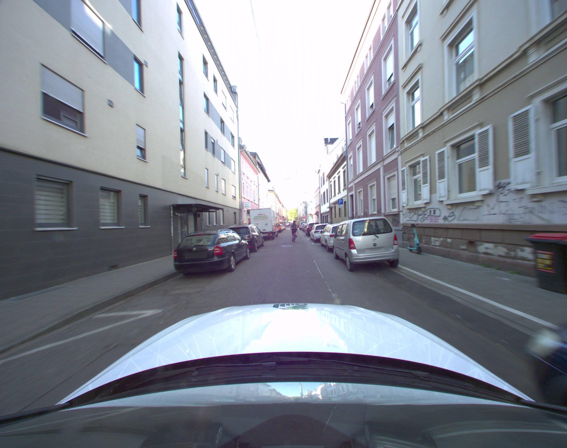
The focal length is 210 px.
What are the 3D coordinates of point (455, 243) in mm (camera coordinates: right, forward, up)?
(5644, 7146, -684)

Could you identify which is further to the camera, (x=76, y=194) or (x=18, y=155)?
(x=76, y=194)

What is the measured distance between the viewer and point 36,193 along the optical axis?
5292mm

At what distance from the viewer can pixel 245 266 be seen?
7727 millimetres

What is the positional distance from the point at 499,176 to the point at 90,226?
1189 cm

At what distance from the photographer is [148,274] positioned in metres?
6.69

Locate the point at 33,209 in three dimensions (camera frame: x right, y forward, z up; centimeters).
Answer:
(-620, 517, 32)

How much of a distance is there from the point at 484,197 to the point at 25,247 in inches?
472

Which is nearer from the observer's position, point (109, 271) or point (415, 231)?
point (109, 271)

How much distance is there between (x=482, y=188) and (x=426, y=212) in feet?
8.83

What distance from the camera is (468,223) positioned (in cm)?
650

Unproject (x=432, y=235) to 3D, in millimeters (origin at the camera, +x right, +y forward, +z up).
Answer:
(5689, 8329, -494)

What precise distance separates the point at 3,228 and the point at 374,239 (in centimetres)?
912

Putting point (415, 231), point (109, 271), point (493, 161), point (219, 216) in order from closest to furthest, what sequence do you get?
point (493, 161) < point (109, 271) < point (415, 231) < point (219, 216)

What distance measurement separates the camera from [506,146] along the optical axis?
535cm

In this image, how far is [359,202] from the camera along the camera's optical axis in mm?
17738

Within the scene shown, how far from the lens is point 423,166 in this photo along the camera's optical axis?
8.75 m

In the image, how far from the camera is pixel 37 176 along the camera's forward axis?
5362mm

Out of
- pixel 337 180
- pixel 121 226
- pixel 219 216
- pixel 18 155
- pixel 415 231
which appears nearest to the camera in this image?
pixel 18 155

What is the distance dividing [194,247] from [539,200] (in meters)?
8.65

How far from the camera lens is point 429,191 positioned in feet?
27.6

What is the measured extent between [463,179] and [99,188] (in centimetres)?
1235

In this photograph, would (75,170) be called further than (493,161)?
Yes
